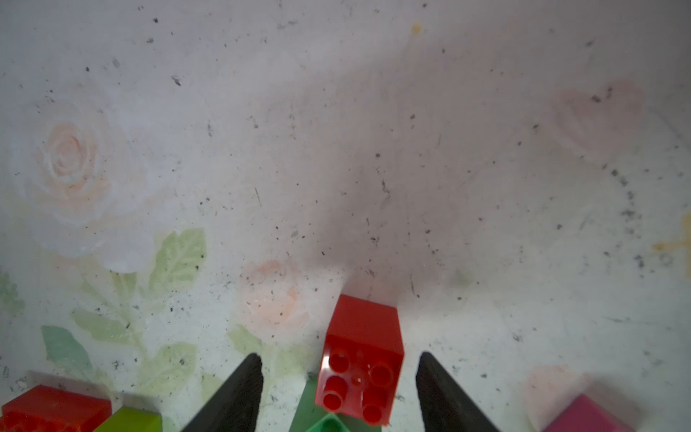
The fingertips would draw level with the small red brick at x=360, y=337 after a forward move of 0.7 cm.
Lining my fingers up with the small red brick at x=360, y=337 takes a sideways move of 0.8 cm right.
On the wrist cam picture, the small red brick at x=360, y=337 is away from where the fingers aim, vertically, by 0.5 cm up.
